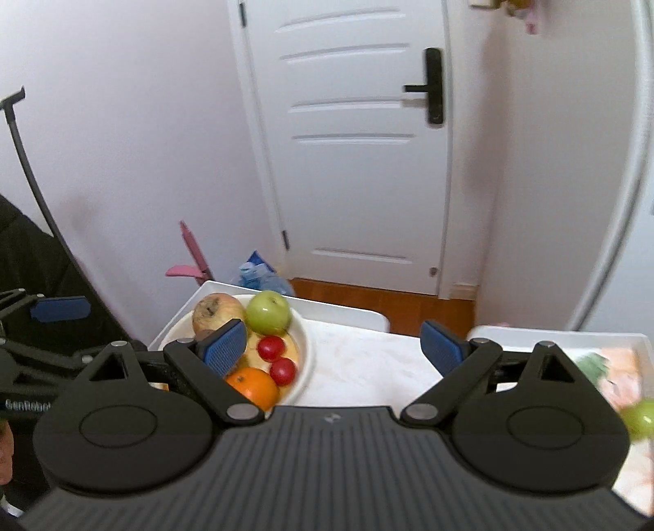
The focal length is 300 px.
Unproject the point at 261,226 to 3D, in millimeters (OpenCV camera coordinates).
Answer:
(-329, -117, 1416)

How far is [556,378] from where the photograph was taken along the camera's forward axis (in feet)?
0.216

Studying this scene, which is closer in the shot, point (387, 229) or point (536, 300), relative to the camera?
point (536, 300)

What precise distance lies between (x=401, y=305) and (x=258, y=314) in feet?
3.856

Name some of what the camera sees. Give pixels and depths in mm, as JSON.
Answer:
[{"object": "bowl", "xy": [305, 347], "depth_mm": 337}]

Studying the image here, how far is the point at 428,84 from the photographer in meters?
0.889

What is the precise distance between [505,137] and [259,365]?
1000 millimetres

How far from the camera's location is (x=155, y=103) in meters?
0.732

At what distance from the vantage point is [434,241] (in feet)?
4.118

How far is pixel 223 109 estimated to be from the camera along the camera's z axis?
103.7 cm

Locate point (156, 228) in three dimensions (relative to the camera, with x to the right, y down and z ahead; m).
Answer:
(-0.541, -0.069, 0.832)

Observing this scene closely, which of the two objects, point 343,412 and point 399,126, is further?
point 399,126

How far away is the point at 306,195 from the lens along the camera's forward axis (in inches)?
52.46

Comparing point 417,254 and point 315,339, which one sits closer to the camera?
point 315,339

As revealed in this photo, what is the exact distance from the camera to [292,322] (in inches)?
14.83

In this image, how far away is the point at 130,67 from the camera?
1.980ft

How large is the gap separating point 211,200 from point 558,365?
114.4 cm

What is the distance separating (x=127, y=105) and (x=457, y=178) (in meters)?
1.138
